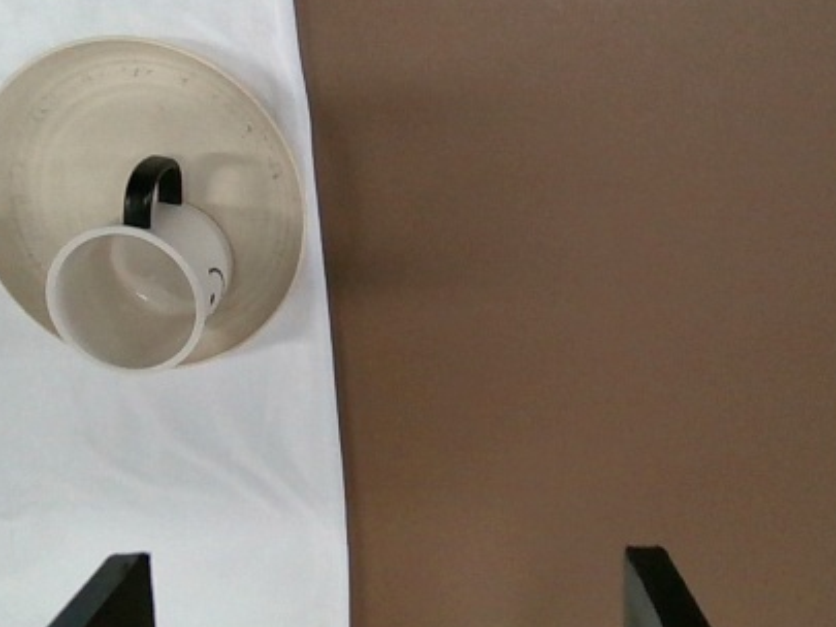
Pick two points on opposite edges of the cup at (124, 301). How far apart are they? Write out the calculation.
Actual size ≈ 11.4 cm
Edges: (80, 351), (203, 214)
Size in the image = √((203 - 80)² + (351 - 214)²) = 184 px
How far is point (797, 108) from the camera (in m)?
0.522
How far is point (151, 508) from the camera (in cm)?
62.8
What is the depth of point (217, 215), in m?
0.547
